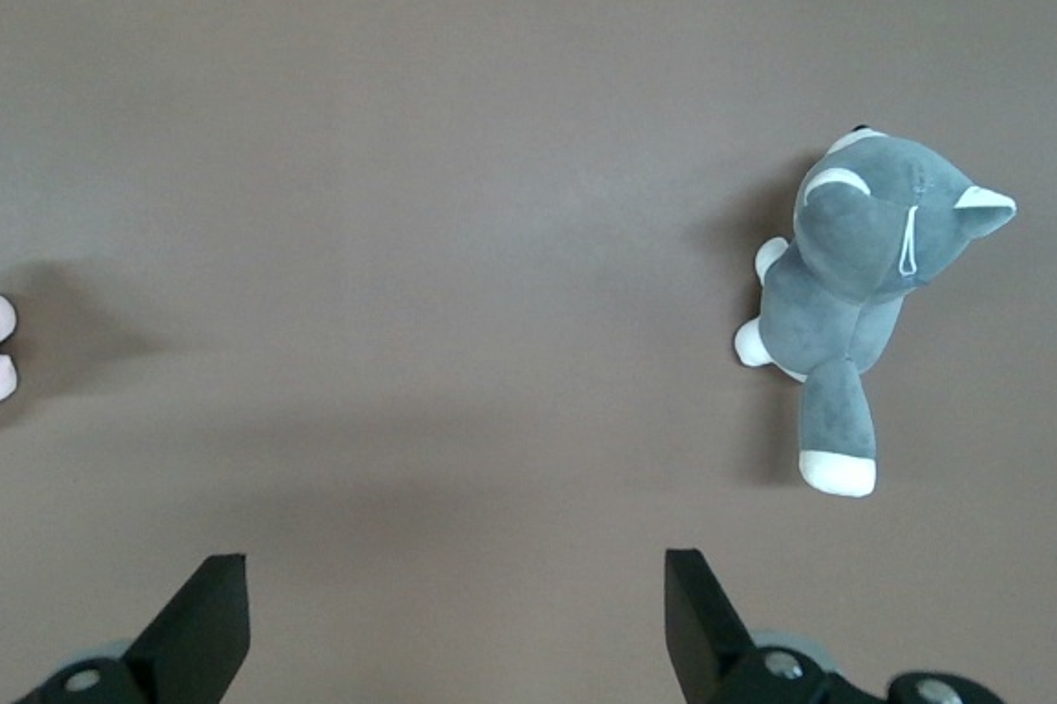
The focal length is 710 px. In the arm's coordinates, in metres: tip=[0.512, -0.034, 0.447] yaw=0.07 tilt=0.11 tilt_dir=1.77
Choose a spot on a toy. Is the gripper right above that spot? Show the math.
Toy: pixel (887, 213)
Going straight down, the gripper lands at: (494, 371)
Error right in the picture: about 0.265 m
Error up in the picture: about 0.116 m
Picture right, in the arm's axes = (cos(yaw), sin(yaw)) = (cos(0.07), sin(0.07)) = (0.998, 0.070)
Picture up, in the arm's axes = (-sin(yaw), cos(yaw)) = (-0.070, 0.998)
Move = error right * picture right + error up * picture up = 0.265 * (0.998, 0.070) + 0.116 * (-0.070, 0.998) = (0.256, 0.134) m
New position = tip + move = (0.512, -0.034) + (0.256, 0.134) = (0.768, 0.100) m
Distance to move = sqrt(0.256^2 + 0.134^2) = 0.289 m
Lined up (within 0.02 m)? 0.289 >= 0.02, so no
